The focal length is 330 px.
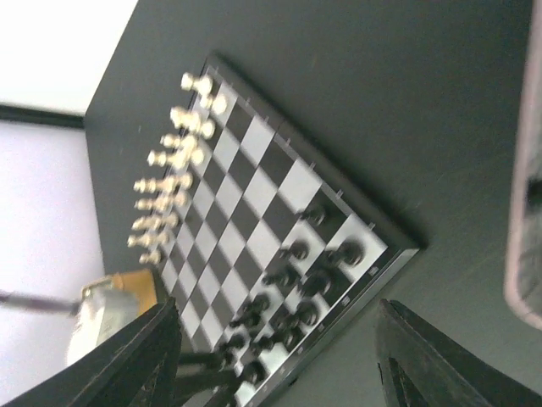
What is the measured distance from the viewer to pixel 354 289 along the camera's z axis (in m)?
0.221

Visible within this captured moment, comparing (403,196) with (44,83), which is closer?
(403,196)

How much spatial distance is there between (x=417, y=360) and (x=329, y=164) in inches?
7.02

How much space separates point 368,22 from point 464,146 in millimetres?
109

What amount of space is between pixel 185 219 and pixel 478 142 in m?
0.297

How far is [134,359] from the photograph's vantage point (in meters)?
0.067

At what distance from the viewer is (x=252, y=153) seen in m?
0.292

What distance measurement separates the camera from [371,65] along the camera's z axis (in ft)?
0.738

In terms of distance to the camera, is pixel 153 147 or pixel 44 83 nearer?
pixel 153 147

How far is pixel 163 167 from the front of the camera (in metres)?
0.453

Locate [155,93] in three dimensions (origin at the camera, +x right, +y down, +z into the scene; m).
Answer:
(-0.159, -0.157, 0.468)

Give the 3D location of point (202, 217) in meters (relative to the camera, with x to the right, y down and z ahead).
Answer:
(-0.069, 0.014, 0.354)

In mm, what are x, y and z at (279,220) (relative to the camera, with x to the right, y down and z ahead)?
(10, 13, 270)

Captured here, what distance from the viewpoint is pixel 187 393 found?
22.7 cm

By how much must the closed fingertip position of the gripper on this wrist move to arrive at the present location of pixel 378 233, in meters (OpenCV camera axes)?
(0.067, -0.015, 0.112)

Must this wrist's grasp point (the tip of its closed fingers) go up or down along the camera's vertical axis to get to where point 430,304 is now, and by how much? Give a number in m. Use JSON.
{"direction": "down", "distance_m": 0.028}

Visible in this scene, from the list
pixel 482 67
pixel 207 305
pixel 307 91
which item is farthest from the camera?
pixel 207 305

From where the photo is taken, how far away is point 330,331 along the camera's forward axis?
0.775ft

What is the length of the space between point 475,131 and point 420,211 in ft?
0.176

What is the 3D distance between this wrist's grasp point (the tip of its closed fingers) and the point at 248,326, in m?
0.213

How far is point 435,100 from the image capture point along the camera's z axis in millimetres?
195

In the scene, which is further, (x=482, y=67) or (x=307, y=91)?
(x=307, y=91)

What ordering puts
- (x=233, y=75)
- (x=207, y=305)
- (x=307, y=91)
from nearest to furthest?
(x=307, y=91) < (x=233, y=75) < (x=207, y=305)

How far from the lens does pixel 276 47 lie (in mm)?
290

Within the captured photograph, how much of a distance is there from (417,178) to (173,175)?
0.933 feet

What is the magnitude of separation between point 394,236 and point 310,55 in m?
0.157

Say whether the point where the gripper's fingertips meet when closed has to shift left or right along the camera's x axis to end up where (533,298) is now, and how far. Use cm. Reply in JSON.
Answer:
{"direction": "right", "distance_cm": 10.6}
